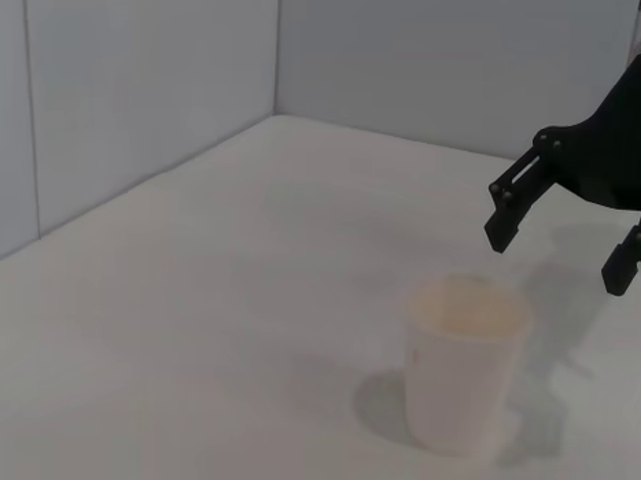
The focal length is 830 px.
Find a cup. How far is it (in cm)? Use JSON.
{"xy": [464, 384], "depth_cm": 44.1}
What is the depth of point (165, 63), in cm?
77.4
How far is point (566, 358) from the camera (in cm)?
56.5
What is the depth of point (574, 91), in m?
0.900
